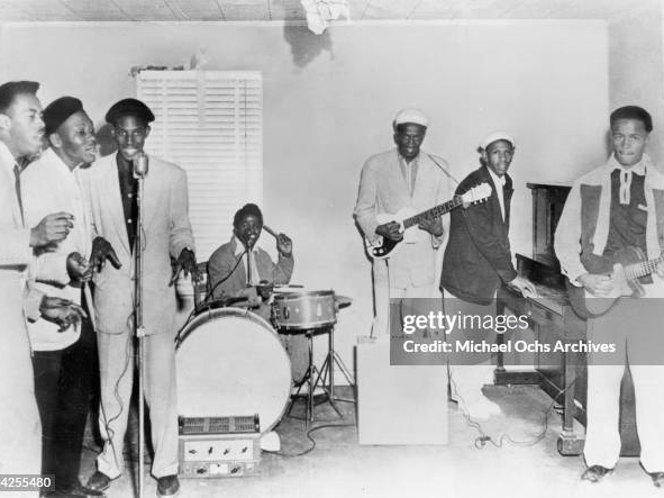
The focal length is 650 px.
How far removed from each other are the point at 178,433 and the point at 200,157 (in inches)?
83.7

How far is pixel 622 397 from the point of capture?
411 cm

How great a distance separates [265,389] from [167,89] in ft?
7.92

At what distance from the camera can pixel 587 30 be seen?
16.7 feet

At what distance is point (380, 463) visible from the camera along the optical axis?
163 inches

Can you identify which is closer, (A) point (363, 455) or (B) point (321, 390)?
(A) point (363, 455)

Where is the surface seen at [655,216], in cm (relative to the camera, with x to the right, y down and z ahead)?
(197, -20, 398)

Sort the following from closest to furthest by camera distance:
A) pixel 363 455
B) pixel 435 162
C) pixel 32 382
1. pixel 32 382
2. pixel 363 455
3. pixel 435 162

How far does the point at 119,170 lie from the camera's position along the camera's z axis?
3.93 metres

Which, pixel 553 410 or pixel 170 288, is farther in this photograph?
pixel 553 410

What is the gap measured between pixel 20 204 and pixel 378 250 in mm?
2505

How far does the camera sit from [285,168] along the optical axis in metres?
5.15

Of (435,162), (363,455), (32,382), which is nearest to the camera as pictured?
(32,382)

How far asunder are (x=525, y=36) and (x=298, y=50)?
69.2 inches

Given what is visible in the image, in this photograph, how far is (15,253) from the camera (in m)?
3.55

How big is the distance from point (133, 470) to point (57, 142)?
6.76 ft

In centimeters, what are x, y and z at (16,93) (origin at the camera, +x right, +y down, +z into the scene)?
(-182, -90, 375)

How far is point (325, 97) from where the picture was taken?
509 cm

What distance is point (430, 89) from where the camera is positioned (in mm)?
5106

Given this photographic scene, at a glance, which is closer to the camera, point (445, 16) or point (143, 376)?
point (143, 376)

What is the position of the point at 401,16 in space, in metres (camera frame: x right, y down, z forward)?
(0.52, -1.73, 4.86)

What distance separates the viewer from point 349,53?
503 cm

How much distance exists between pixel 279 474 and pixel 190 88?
290 cm
